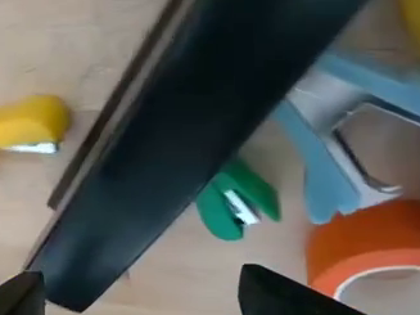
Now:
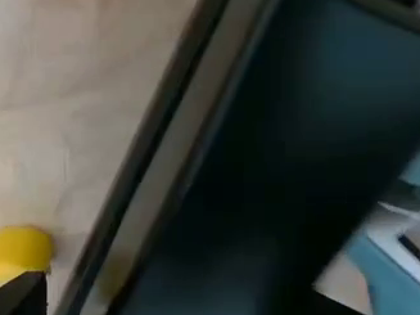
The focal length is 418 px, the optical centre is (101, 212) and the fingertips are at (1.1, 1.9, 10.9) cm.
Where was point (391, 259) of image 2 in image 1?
[325, 147]
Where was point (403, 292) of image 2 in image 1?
[328, 176]
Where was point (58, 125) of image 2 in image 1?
[95, 4]
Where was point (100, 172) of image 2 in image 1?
[121, 54]
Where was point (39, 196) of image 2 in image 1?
[67, 70]
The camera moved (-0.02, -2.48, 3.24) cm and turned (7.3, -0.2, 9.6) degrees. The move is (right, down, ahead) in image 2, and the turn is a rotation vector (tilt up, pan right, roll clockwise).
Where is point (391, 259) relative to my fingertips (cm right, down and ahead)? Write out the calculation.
In image 1: (325, 147)
Lens distortion: small
Corrected for the turn = (325, 147) rotated by (-7.3, 0.2, -9.6) degrees = (314, 165)
Disparity in y = 165 - 259 = -94 px
Pixels from centre = 165 - 212 = -47 px
Depth = (focal length · move down - pixels from centre · move ahead) / disparity = (418 · (-2.48) - (-47) · 3.24) / (-94) = (-1036.64 - (-152.28)) / (-94) = -884.36 / (-94) = 9.4 cm
Right of the camera = (x - centre x) · depth / focal length = (391 - 101) · 9.4 / 418 = 6.5 cm
Down from the camera = (y - centre y) · depth / focal length = (259 - 212) · 9.4 / 418 = 1.1 cm
From the fingertips = (right, down, depth) - fingertips = (6.5, 1.1, 9.4) - (1.1, 1.9, 10.9) = (5.4, -0.8, -1.5) cm
Is that point where the fingertips would close? no
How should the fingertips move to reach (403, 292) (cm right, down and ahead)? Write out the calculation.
In image 1: (328, 176)
Lens distortion: small
Corrected for the turn = (328, 176) rotated by (-7.3, 0.2, -9.6) degrees = (323, 192)
Disparity in y = 192 - 292 = -100 px
Pixels from centre = 192 - 212 = -20 px
Depth = (focal length · move down - pixels from centre · move ahead) / disparity = (418 · (-2.48) - (-20) · 3.24) / (-100) = (-1036.64 - (-64.8)) / (-100) = -971.84 / (-100) = 9.7 cm
Right of the camera = (x - centre x) · depth / focal length = (403 - 101) · 9.7 / 418 = 7.0 cm
Down from the camera = (y - centre y) · depth / focal length = (292 - 212) · 9.7 / 418 = 1.9 cm
From the fingertips = (right, down, depth) - fingertips = (7.0, 1.9, 9.7) - (1.1, 1.9, 10.9) = (5.9, 0.0, -1.2) cm
Is that point where the fingertips would close? no
